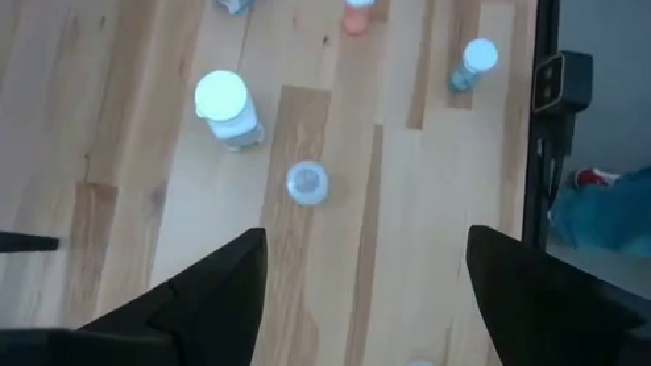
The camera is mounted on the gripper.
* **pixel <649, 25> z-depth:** 1271 millimeters
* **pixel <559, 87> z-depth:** 347 millimeters
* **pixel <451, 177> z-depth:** 389 millimeters
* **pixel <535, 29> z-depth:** 405 millimeters
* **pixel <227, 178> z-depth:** 389 millimeters
